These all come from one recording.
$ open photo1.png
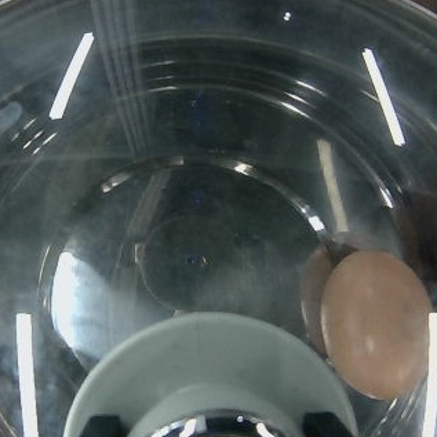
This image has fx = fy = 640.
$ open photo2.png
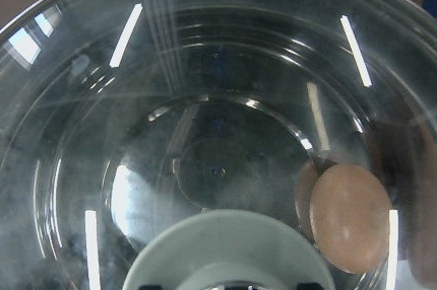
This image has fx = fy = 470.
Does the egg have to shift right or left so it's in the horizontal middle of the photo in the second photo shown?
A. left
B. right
A
